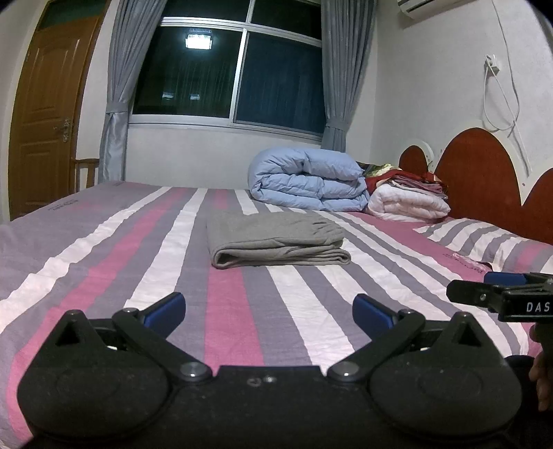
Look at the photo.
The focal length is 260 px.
> Camera distance of the headboard at (480,172)? A rough figure will do.
Around 39 in
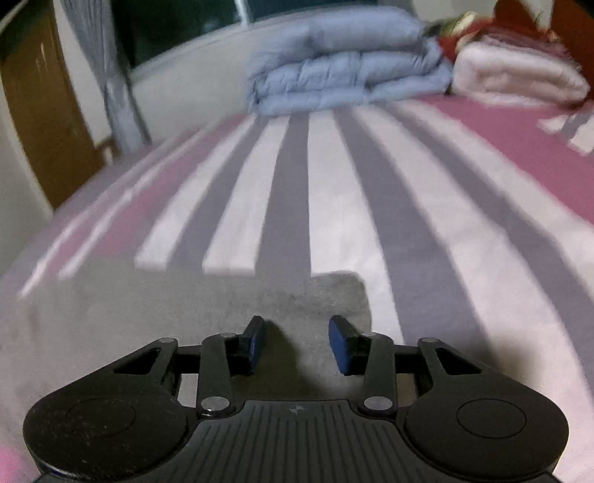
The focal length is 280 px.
> Camera distance of the point at (470,115)? A rough figure will do.
Around 16 in
